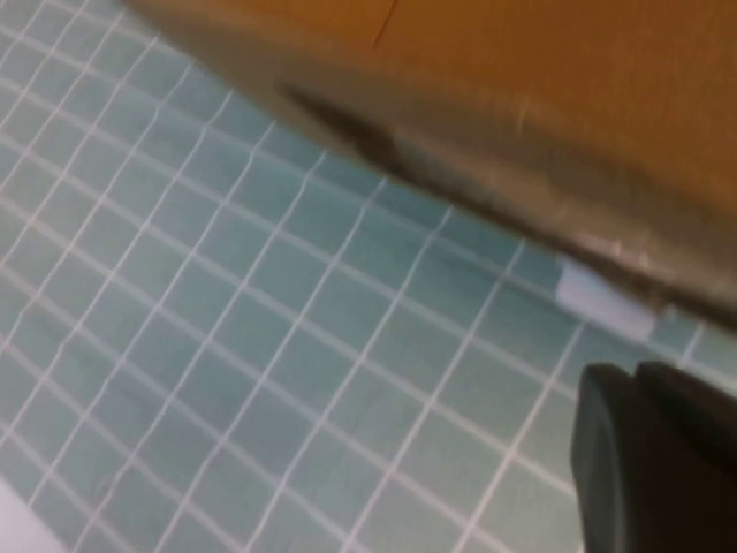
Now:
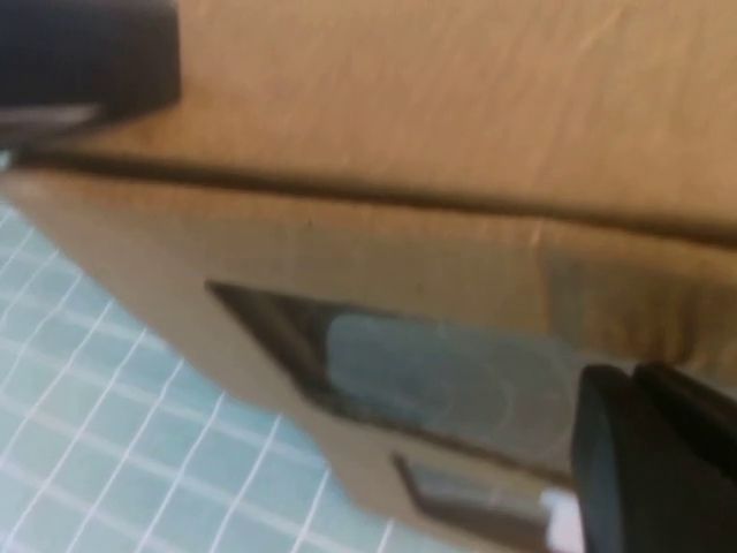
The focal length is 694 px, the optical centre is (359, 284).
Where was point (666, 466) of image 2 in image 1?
on the gripper
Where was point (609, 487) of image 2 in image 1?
on the gripper
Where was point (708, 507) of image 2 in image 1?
on the gripper
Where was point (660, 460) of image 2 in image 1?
on the gripper
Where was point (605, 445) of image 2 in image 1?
on the gripper
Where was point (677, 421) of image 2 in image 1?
on the gripper
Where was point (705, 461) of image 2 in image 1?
on the gripper
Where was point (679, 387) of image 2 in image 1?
on the gripper
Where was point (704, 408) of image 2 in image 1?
on the gripper
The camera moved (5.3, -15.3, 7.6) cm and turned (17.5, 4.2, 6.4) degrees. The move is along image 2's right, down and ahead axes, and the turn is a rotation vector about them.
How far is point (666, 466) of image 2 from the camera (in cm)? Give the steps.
Match in image 1: it moves with the camera, so can't triangulate
Depth ≈ 8.0 cm
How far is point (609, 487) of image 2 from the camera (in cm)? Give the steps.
Match in image 1: it moves with the camera, so can't triangulate
Depth ≈ 9.1 cm
